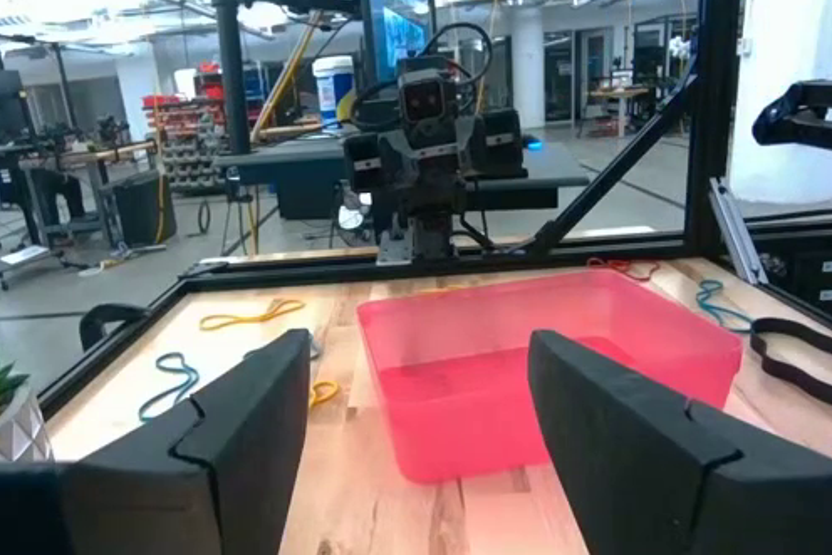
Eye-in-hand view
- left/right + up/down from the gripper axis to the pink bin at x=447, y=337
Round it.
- To line the gripper up with the pink bin at x=447, y=337 in its own frame, it should move 2 inches right and 6 inches down.
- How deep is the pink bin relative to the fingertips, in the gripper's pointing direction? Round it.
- Moving straight along its axis, the tool tip reaches the level of the pink bin after 12 inches.
